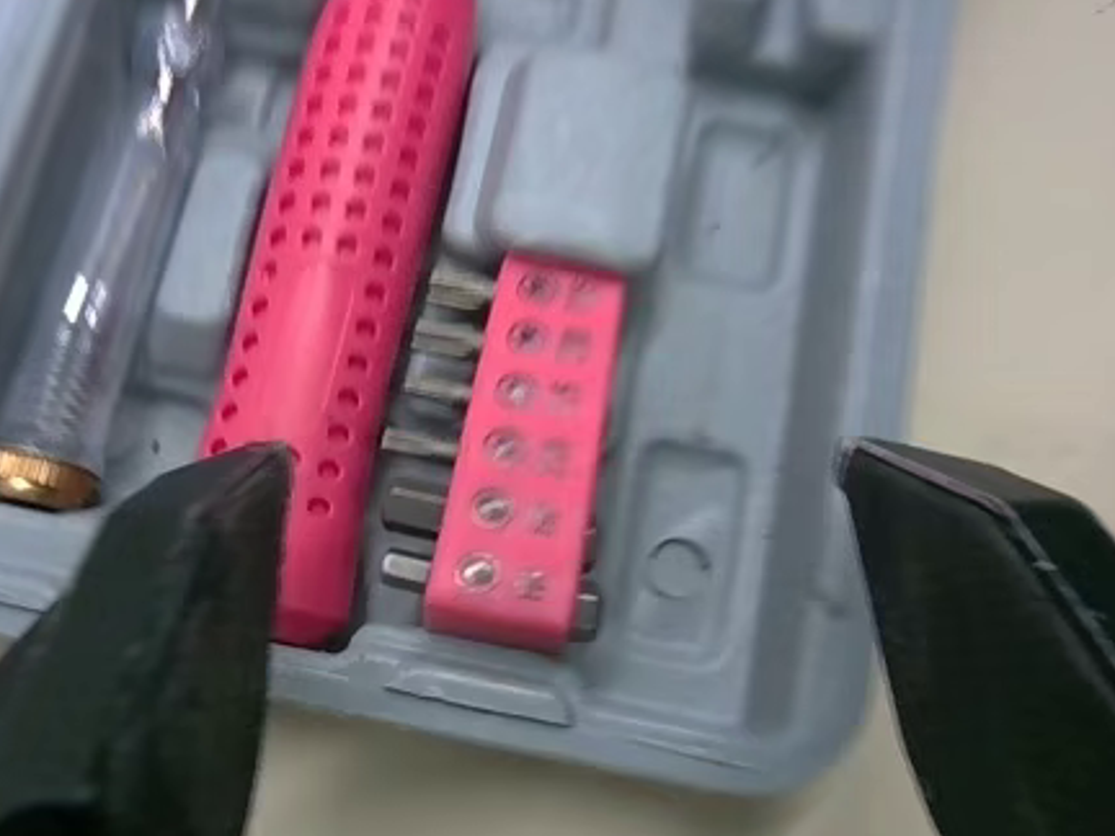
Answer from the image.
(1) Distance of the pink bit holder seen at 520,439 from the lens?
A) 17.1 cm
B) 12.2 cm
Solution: B) 12.2 cm
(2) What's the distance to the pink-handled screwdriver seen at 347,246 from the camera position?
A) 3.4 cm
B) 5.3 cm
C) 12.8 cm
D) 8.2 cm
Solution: C) 12.8 cm
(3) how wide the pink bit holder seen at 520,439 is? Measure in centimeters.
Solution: 1.7 cm
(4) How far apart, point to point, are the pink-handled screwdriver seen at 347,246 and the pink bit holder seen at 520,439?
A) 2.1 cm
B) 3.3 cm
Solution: B) 3.3 cm
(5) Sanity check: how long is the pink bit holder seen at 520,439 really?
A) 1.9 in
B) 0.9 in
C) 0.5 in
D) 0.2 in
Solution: A) 1.9 in
